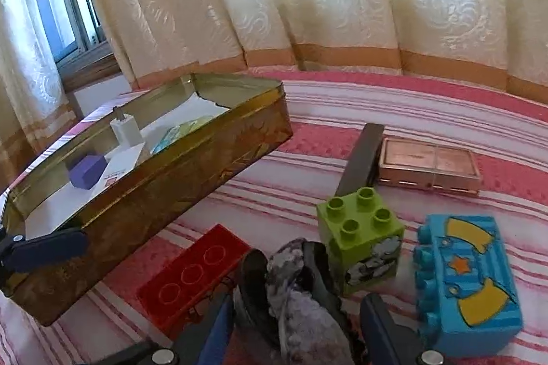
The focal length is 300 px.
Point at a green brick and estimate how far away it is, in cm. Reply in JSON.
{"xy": [360, 231], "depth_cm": 12.6}
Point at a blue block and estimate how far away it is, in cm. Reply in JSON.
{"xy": [467, 303], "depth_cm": 9.9}
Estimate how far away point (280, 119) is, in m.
0.245
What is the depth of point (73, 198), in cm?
25.2
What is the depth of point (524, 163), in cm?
19.5
